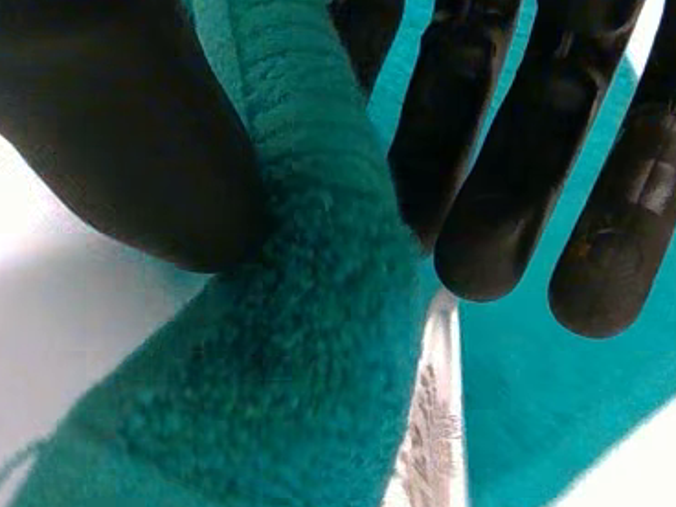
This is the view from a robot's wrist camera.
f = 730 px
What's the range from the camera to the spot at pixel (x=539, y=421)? 25.5 centimeters
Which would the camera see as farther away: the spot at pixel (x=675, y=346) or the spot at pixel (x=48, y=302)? The spot at pixel (x=675, y=346)
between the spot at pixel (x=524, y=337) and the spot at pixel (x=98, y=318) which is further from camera The spot at pixel (x=524, y=337)
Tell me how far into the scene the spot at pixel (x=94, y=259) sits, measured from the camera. 21.3 centimeters
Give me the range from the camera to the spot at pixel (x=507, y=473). 24.3 centimeters
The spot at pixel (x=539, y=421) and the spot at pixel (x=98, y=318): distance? 15.4 centimeters
